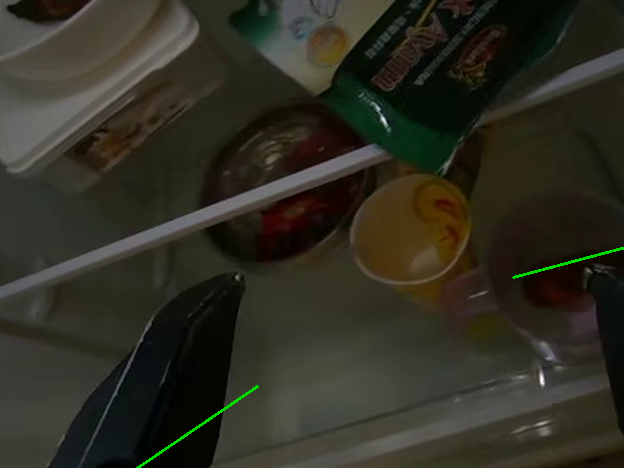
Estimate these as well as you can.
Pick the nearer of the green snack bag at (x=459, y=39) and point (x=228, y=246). green snack bag at (x=459, y=39)
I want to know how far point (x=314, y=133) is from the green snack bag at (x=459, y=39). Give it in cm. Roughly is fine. 26
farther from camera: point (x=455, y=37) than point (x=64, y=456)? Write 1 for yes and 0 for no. 1
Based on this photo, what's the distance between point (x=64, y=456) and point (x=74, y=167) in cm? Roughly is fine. 34
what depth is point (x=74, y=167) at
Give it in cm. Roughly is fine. 38
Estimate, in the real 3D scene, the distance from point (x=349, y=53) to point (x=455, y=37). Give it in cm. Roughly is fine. 6
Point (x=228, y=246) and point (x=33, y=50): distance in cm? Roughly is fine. 24
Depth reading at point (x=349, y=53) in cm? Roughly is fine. 31
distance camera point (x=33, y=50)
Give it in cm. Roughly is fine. 33
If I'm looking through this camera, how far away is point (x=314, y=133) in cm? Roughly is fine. 53
